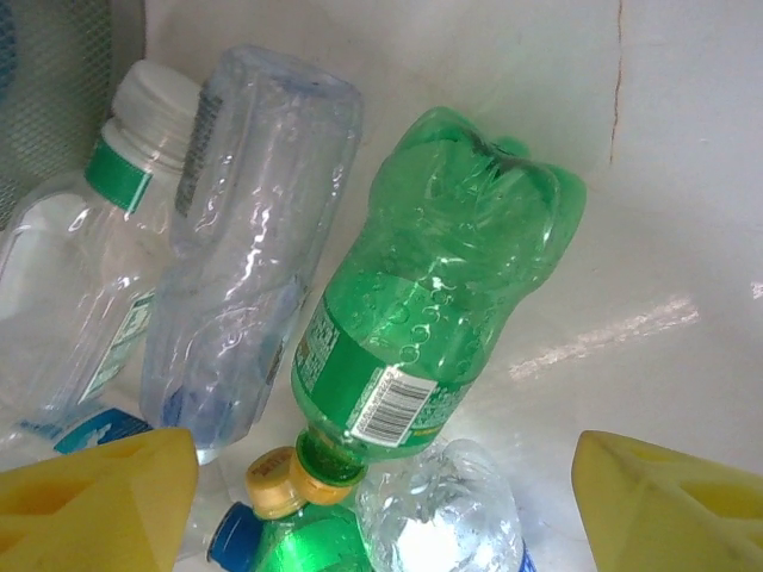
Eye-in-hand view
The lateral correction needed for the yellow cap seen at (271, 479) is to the left.
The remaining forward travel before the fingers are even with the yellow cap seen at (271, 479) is 3in.
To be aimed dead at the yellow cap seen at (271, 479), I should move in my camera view down.
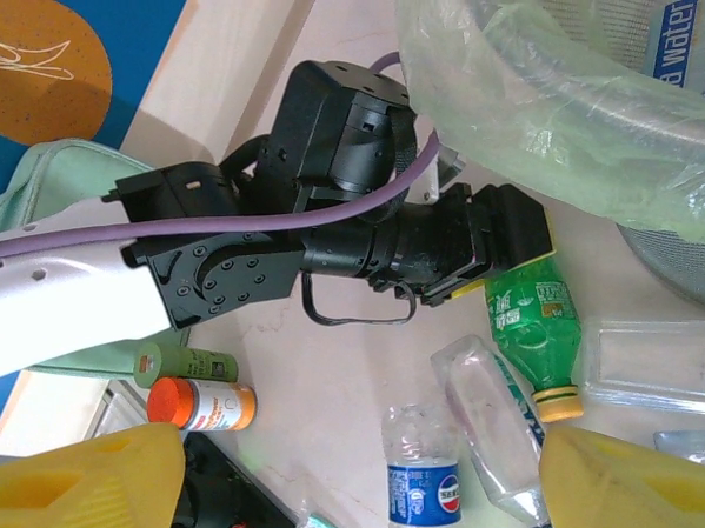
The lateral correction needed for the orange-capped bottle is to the left.
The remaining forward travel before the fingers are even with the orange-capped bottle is 11in.
